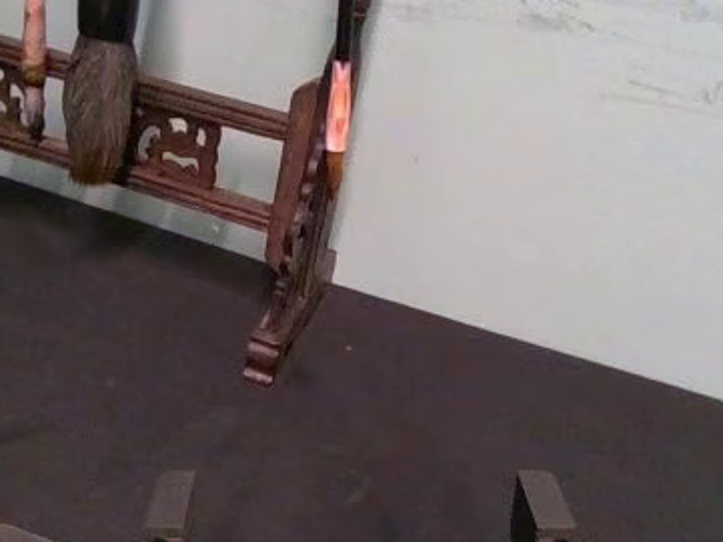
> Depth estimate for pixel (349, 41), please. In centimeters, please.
31.0
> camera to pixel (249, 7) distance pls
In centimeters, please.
37.9
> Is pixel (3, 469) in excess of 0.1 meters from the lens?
yes
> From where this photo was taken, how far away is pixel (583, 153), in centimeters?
36.6
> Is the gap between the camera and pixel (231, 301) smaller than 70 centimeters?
yes
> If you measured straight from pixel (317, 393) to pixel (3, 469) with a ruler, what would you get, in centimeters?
13.1
